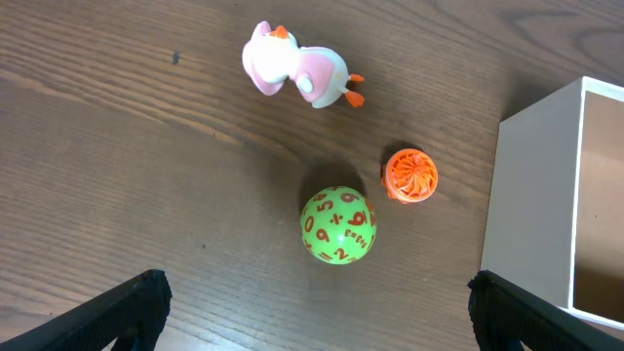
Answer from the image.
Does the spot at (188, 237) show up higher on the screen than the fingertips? yes
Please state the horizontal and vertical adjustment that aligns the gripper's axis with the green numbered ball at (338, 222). right by 0.019 m, down by 0.068 m
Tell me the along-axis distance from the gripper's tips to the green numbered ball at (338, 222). around 0.133 m
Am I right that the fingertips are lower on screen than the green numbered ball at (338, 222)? yes
